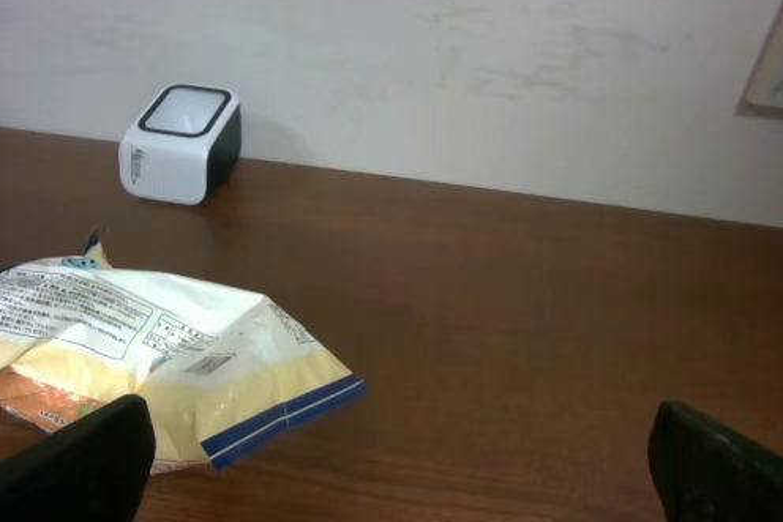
Operator: Which side of the scanner would you tap to send it away from the middle of the picture, left or right?
Robot: right
Operator: Pushing the scanner leftward: does that bring it nearer the image centre?
Robot: no
